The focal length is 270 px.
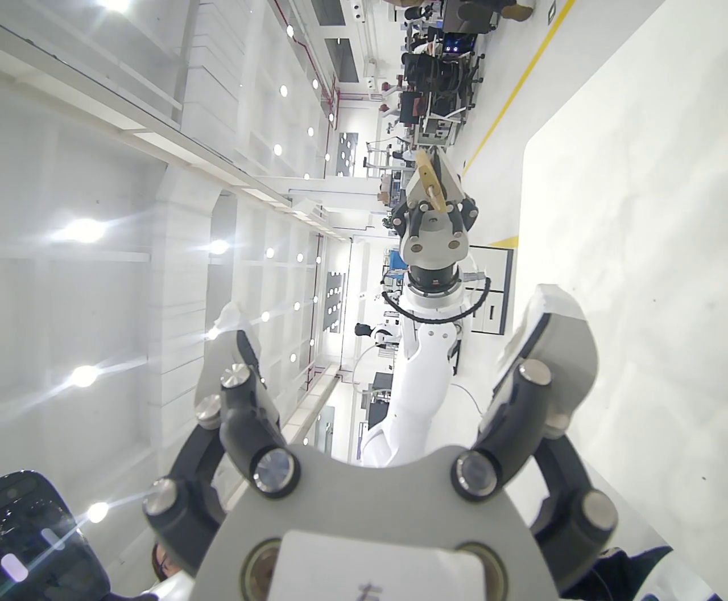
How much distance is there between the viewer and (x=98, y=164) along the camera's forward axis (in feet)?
9.29

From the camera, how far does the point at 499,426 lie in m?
0.08

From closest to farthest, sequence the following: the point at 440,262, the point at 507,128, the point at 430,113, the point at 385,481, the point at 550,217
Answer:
1. the point at 385,481
2. the point at 440,262
3. the point at 550,217
4. the point at 507,128
5. the point at 430,113

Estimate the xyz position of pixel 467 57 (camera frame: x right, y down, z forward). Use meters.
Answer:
(1.710, -3.871, 4.350)

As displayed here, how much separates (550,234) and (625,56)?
28.3cm

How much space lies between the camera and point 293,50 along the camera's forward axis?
5.90 meters

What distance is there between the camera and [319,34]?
6238mm

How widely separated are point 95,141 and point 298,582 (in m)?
4.36

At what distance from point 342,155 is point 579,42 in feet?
21.92

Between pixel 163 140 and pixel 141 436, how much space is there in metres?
4.15

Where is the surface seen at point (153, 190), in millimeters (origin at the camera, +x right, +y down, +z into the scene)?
(-2872, -1326, 3512)

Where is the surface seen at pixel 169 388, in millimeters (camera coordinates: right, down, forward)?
(-2924, 1507, 3889)

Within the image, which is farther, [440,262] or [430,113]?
[430,113]

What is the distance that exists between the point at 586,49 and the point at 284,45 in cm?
632.9

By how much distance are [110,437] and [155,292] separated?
201.2 cm

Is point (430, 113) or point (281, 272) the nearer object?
point (430, 113)

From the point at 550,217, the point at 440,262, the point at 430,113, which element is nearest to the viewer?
the point at 440,262

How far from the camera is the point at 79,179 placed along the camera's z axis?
2.63m

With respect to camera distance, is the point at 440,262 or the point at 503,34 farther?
the point at 503,34

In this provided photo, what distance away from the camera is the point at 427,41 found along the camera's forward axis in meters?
4.82

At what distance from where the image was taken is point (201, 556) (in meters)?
0.06

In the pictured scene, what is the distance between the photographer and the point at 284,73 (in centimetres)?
588.3

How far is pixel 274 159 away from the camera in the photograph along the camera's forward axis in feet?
19.85
